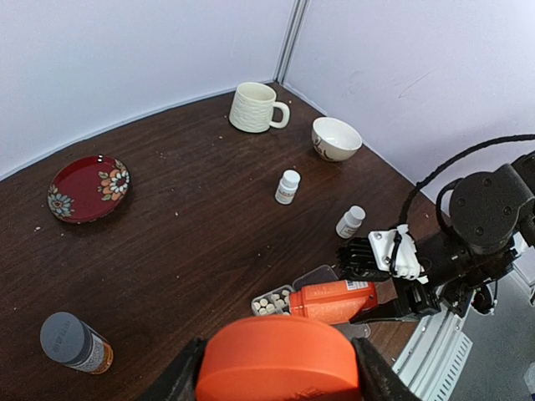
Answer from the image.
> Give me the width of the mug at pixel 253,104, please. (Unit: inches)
5.1 inches.
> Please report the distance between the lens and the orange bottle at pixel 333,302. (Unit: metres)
0.303 metres.
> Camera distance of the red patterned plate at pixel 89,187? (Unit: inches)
16.7 inches.
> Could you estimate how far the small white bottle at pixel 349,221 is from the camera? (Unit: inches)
18.4 inches.
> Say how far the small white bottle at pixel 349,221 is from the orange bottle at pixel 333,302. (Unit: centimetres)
19.5 centimetres.
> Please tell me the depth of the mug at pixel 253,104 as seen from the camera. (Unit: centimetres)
57.0 centimetres.
